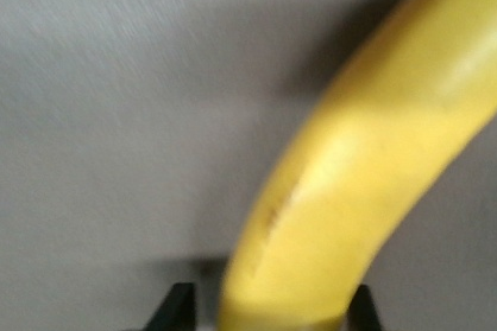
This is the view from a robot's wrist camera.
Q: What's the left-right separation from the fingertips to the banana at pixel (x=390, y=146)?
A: Roughly 3.3 centimetres to the right.
